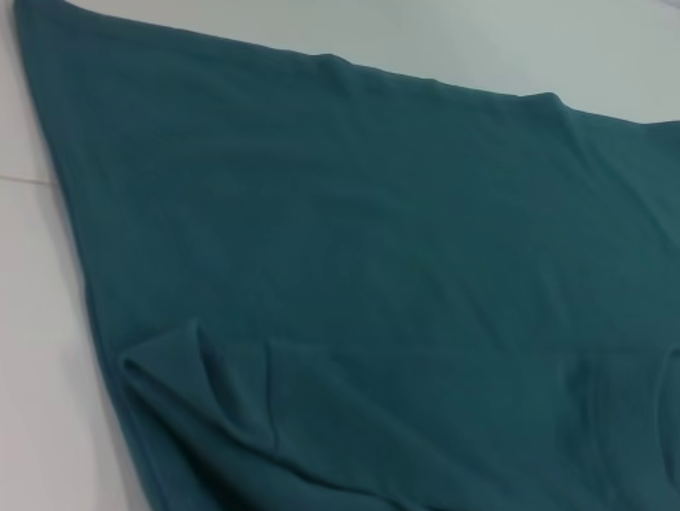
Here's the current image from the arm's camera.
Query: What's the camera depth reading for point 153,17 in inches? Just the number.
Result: 19
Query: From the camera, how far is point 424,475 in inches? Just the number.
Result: 11
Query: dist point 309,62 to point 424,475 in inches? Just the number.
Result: 12
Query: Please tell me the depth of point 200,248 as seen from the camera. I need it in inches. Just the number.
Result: 13
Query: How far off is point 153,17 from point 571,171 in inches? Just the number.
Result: 11
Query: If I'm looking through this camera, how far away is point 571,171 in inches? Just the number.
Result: 22
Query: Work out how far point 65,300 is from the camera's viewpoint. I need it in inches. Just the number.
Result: 11
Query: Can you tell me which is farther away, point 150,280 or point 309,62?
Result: point 309,62
